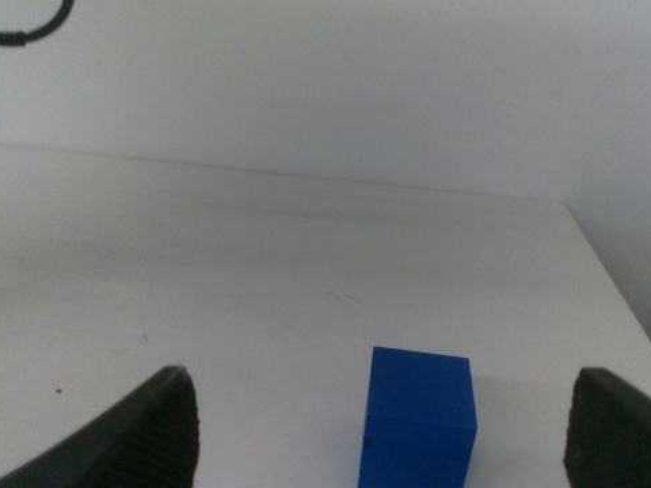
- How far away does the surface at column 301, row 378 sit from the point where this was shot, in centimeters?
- 35.8 cm.
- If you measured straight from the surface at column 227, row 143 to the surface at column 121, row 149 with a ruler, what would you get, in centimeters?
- 11.5 cm.
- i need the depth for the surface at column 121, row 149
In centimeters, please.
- 66.0 cm.
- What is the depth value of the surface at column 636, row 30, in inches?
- 22.2 in.
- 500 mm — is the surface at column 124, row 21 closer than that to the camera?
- Nope.
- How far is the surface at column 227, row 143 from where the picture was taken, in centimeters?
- 64.6 cm.
